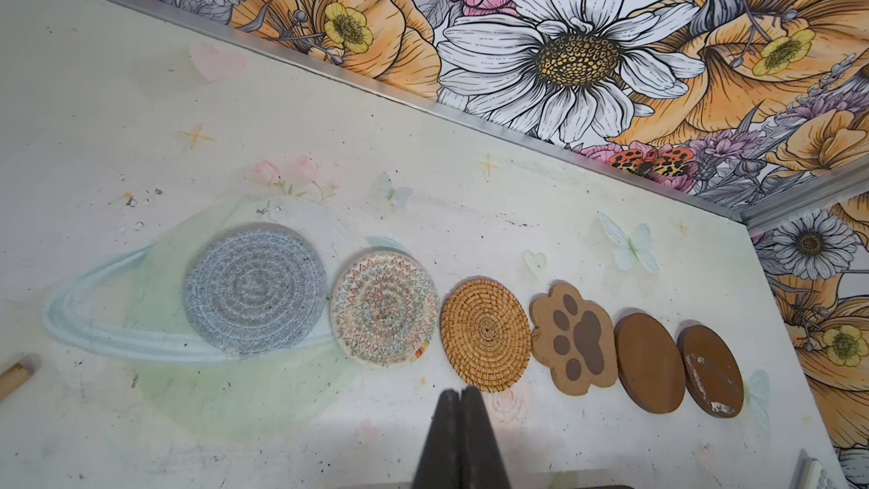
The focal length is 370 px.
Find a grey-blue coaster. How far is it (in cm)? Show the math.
Location: (254, 287)
Edge pixels: (244, 225), (265, 352)
Apparent span = sqrt((265 - 244)^2 + (352 - 225)^2) = 129 px
Real span ≈ 10.7 cm
Depth = focal length * real span / apparent span = 370 * 10.7 / 129 = 30.7 cm
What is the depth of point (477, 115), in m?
0.565
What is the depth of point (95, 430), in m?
0.245
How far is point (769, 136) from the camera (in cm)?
59.2
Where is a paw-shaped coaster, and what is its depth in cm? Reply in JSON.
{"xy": [575, 349], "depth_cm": 42.5}
